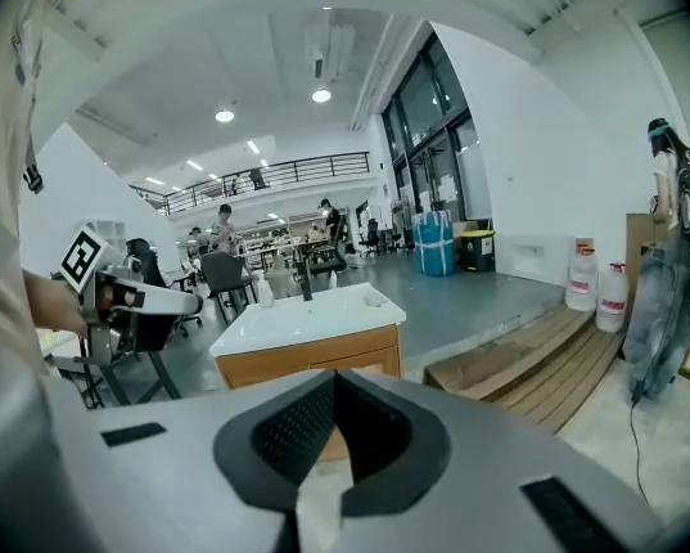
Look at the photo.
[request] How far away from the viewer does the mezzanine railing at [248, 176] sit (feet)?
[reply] About 20.1 feet from the camera.
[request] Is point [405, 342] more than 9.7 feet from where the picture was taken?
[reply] no
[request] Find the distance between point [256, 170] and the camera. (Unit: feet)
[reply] Looks like 19.6 feet.
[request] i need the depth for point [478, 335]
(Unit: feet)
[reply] Point [478, 335] sits about 3.8 feet away.
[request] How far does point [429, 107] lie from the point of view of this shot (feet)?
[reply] That's 10.8 feet.
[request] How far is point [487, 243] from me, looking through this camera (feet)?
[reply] Roughly 7.7 feet.
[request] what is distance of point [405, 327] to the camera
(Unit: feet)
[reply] Depth: 4.8 feet.
